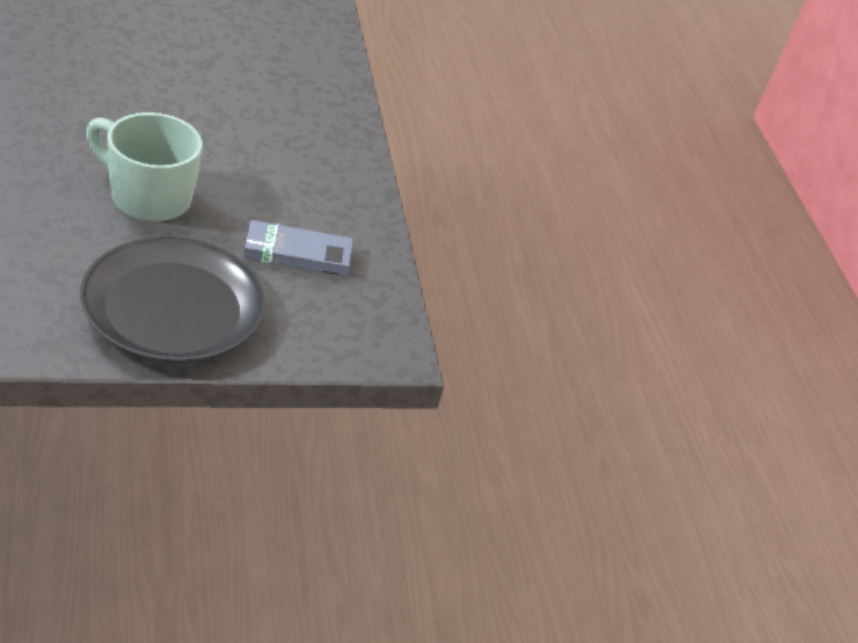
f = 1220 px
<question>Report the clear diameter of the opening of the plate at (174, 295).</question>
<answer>130 millimeters</answer>
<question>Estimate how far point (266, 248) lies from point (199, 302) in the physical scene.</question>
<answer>78 millimeters</answer>
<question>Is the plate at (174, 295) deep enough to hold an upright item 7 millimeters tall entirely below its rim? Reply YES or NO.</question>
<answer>YES</answer>
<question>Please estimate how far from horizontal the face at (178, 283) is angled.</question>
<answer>0 deg</answer>
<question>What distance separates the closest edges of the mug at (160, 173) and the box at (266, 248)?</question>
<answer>53 millimeters</answer>
